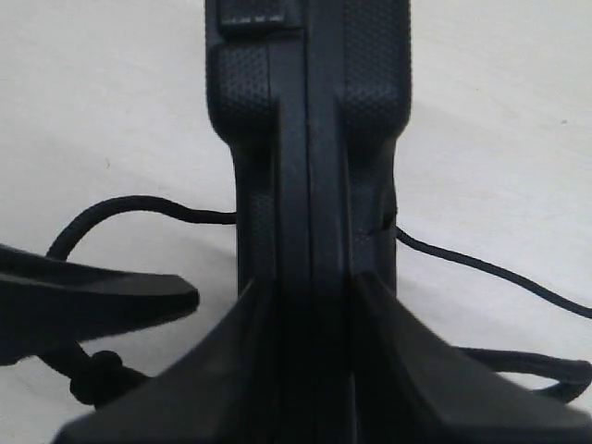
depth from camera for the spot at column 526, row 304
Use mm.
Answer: Depth: 322 mm.
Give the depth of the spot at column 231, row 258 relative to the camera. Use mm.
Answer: About 328 mm from the camera.
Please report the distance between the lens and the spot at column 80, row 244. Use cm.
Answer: Its depth is about 33.1 cm.
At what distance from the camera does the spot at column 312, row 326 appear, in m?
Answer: Depth: 0.108 m.
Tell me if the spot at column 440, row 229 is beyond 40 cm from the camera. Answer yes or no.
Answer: no
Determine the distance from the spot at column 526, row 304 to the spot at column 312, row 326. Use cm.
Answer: Approximately 26.9 cm.
